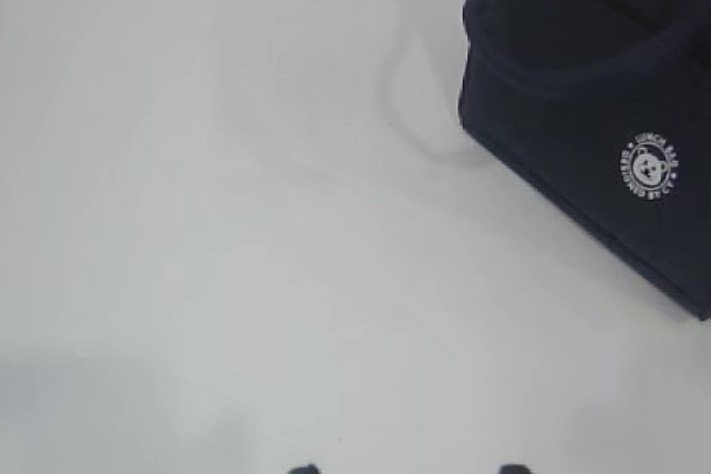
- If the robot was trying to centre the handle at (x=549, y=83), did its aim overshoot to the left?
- yes
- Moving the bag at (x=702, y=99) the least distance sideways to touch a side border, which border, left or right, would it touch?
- right
